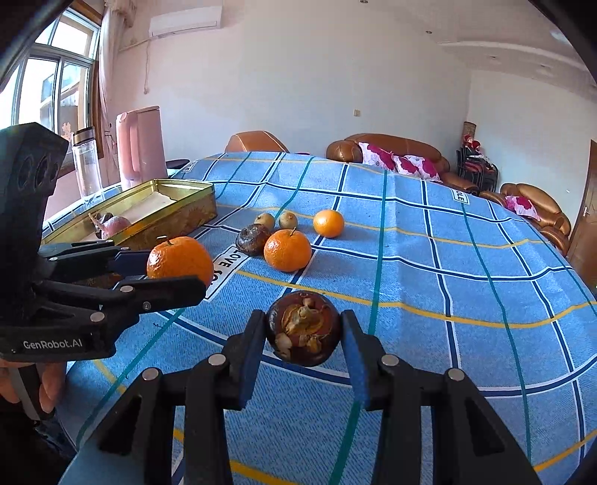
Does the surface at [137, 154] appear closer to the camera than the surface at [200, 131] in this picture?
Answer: yes
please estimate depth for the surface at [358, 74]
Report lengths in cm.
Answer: 216 cm
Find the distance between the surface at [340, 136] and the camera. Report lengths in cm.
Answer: 260 cm
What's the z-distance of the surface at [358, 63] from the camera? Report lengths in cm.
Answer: 207 cm
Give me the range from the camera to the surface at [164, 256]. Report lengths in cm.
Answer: 12 cm
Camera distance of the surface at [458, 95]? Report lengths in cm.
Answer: 259 cm
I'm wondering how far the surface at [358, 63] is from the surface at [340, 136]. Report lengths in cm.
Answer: 109 cm
